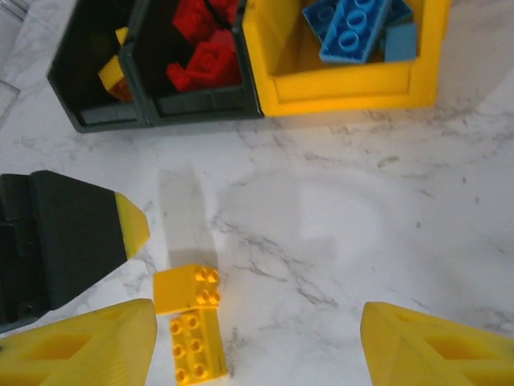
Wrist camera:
Would one of the legos make it through a 1 cm-wide passage? Answer in JSON.

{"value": false}

distance camera the bins
[cm] Roughly is fine. Answer in JSON.

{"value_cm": 21}

How long is one of the legos physically in cm? Roughly is fine. Answer in JSON.

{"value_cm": 5}

The long brick is how far from the camera in cm? Roughly is fine. Answer in JSON.

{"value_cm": 22}

